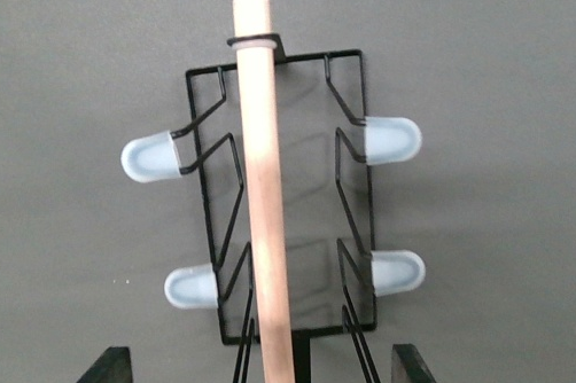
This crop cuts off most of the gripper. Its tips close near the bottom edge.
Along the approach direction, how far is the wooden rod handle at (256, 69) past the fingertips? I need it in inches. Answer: about 0.4 inches
